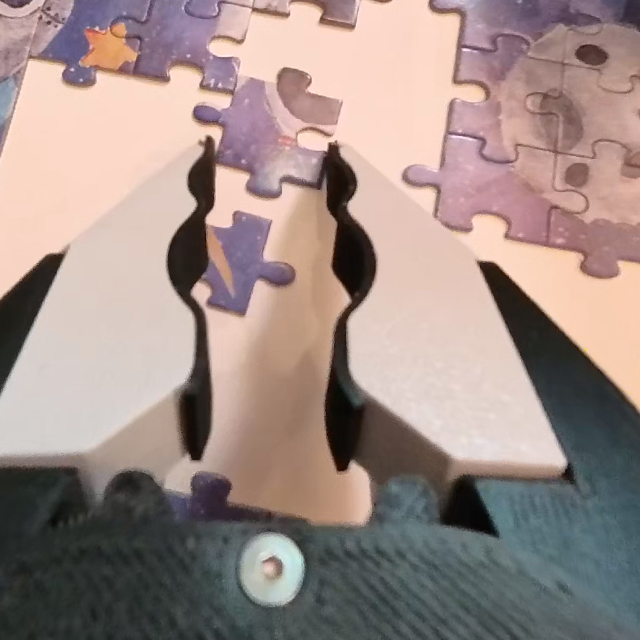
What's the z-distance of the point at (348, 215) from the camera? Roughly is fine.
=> 10 cm.
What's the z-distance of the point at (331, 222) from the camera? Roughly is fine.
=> 15 cm.
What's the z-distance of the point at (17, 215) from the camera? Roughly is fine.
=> 14 cm.
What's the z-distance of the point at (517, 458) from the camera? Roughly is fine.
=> 7 cm.
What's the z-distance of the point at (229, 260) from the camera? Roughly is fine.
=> 15 cm.
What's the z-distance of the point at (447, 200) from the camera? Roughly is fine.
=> 15 cm.
